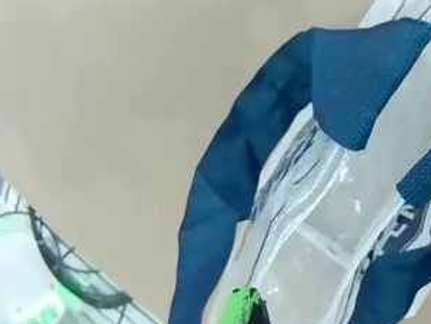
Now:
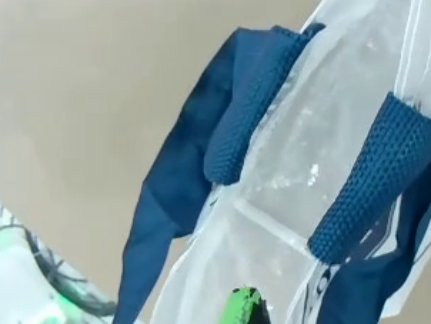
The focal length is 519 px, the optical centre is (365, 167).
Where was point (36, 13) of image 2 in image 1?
[67, 2]
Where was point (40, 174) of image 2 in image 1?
[58, 162]
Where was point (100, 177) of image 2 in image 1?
[121, 168]
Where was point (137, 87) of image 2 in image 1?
[167, 82]
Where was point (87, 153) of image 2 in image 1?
[110, 143]
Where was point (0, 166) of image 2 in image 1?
[16, 151]
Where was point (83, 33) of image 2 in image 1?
[115, 26]
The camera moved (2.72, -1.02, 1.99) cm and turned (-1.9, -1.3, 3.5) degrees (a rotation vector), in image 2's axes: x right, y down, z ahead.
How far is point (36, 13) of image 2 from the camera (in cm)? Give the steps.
In image 1: (67, 2)
Lens distortion: too large to triangulate
Depth ~ 43.9 cm
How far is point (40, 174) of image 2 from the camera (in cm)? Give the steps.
In image 1: (58, 162)
Lens distortion: too large to triangulate
Depth ~ 47.0 cm
